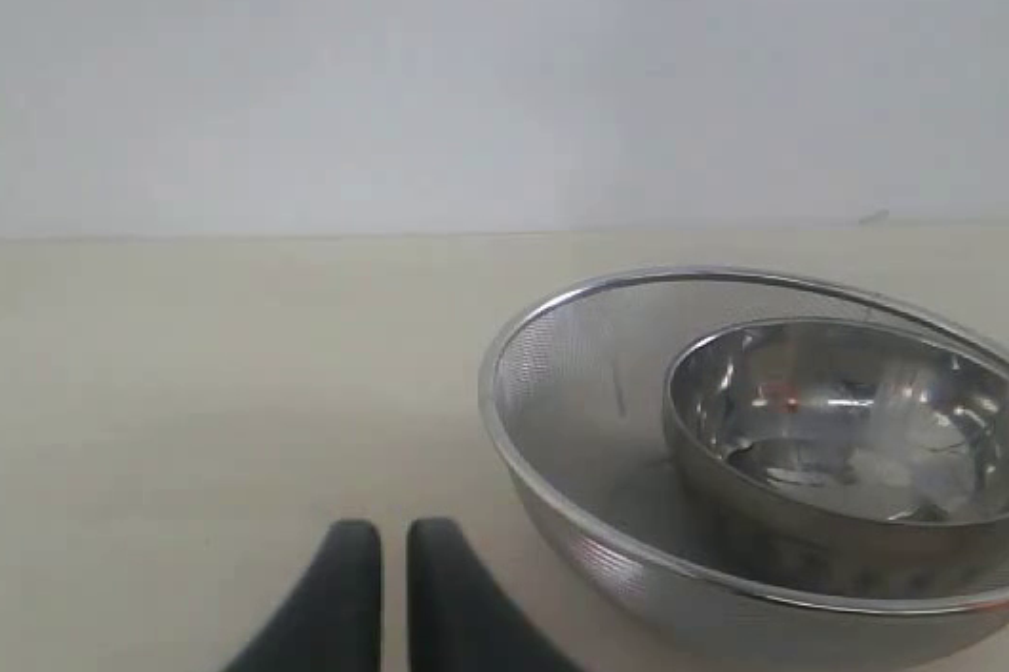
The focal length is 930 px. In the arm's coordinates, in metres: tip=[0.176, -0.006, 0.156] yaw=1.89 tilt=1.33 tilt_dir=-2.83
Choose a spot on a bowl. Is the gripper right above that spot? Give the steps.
Bowl: pixel (844, 446)
Spot straight below the gripper: below the picture
Error right in the picture ~ 0.181 m
Error up in the picture ~ 0.216 m
Picture right, in the arm's axes = (cos(yaw), sin(yaw)) = (cos(1.89), sin(1.89)) = (-0.314, 0.949)
Picture up, in the arm's axes = (-sin(yaw), cos(yaw)) = (-0.949, -0.314)
Move = error right * picture right + error up * picture up = 0.181 * (-0.314, 0.949) + 0.216 * (-0.949, -0.314) = (-0.262, 0.104) m
Target = tip + move = (0.176, -0.006) + (-0.262, 0.104) = (-0.086, 0.098) m
Distance to move = sqrt((-0.262)**2 + 0.104**2) = 0.282 m
Lined up (within 0.02 m)? 0.282 >= 0.02, so no
